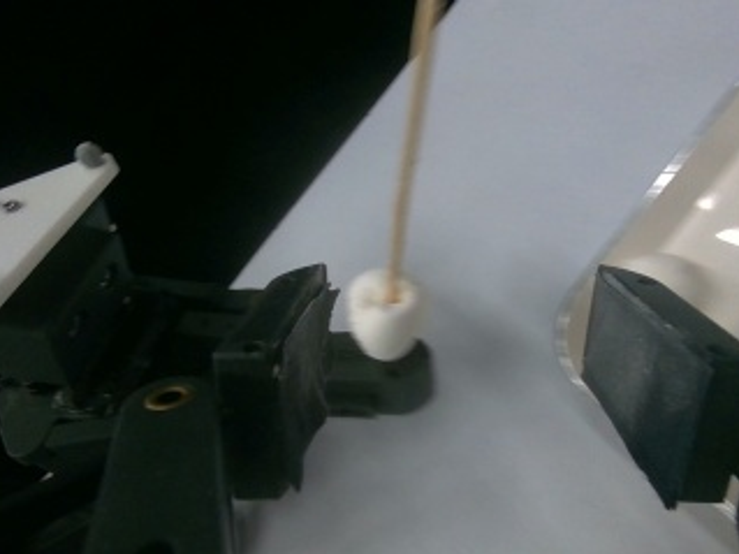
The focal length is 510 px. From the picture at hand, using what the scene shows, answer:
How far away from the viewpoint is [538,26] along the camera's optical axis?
31.9 cm

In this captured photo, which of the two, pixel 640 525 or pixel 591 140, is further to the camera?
pixel 591 140

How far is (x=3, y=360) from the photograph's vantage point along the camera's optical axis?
5.69 inches

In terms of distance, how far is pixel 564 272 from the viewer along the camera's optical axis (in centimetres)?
21.5

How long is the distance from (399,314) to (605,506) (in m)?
0.10

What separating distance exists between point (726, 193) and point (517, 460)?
12.8 centimetres

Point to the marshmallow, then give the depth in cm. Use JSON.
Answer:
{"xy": [385, 314], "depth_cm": 13.8}

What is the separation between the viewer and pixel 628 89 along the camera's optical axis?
0.24 m

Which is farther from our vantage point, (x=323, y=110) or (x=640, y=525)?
(x=323, y=110)

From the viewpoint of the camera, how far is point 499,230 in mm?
257

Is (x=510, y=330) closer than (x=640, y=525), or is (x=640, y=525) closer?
(x=640, y=525)

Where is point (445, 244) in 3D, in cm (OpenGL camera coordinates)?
(4.4, 1.8, -28.3)

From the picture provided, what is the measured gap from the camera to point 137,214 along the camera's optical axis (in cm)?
98.3

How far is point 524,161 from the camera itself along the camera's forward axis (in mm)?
268

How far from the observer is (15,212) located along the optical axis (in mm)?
142

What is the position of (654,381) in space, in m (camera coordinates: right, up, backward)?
(0.044, -0.016, -0.074)

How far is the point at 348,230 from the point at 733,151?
0.805 ft

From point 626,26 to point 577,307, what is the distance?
0.571 ft
